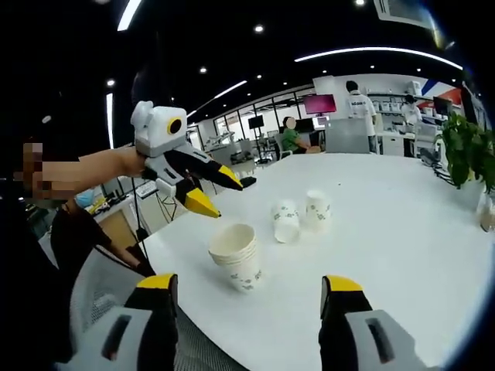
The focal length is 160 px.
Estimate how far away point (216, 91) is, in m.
4.07
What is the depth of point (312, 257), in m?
0.28
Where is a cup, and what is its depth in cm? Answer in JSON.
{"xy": [284, 212], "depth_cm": 34.8}
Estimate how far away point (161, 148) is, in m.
0.20
